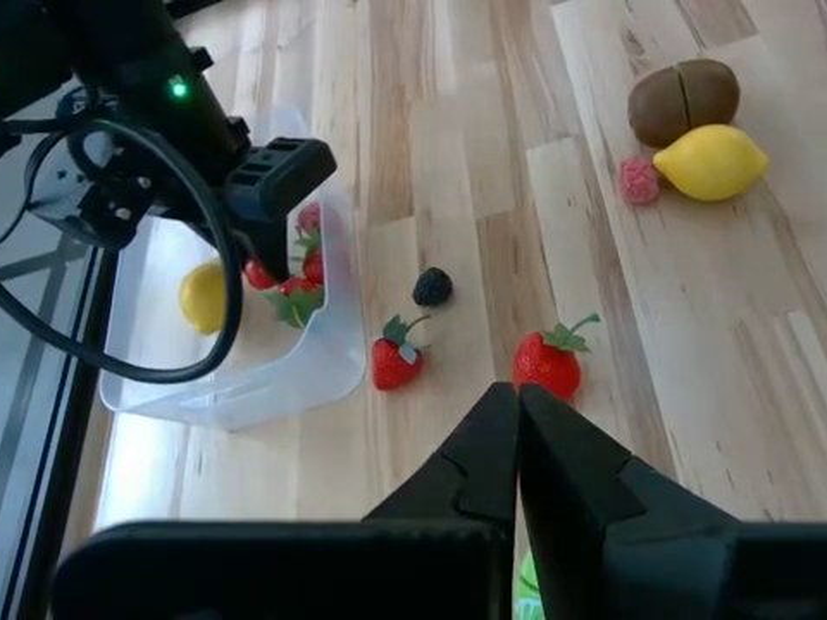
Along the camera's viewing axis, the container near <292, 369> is 32 centimeters out.
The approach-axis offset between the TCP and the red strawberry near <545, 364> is 17 centimeters.
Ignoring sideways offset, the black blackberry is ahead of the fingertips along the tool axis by 24 centimeters.
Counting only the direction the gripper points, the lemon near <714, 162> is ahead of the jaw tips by 23 centimeters.
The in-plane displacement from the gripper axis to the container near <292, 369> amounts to 12 centimeters left and 8 centimeters down.
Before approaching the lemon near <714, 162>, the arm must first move 12 centimeters right and 3 centimeters up.
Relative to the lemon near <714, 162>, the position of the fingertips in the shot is lower.
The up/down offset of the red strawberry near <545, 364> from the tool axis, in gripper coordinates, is 7 centimeters down.
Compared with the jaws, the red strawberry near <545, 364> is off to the right.
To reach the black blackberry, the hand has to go left.
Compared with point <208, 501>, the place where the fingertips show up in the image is higher.
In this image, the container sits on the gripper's left.
